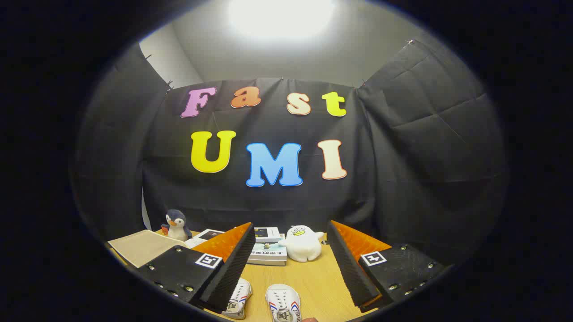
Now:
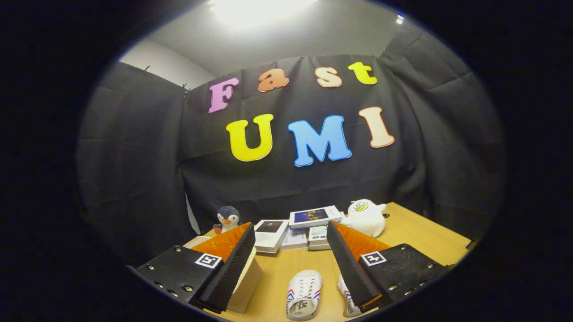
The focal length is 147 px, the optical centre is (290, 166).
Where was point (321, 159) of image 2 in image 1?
[272, 183]
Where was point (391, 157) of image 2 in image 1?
[341, 189]
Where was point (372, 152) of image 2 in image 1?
[322, 183]
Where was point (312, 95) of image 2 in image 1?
[277, 120]
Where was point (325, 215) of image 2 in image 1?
[265, 234]
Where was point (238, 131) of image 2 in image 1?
[201, 142]
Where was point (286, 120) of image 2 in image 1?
[246, 140]
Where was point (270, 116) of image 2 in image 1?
[233, 133]
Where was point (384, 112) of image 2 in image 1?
[343, 145]
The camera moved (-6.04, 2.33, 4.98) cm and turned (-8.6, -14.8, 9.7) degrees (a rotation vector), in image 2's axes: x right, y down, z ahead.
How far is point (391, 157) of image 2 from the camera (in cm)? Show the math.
Match in image 1: (341, 189)
Lens distortion: too large to triangulate
Depth by eye ≈ 76.3 cm
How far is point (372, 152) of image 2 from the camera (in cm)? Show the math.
Match in image 1: (322, 183)
Lens distortion: too large to triangulate
Depth by eye ≈ 79.4 cm
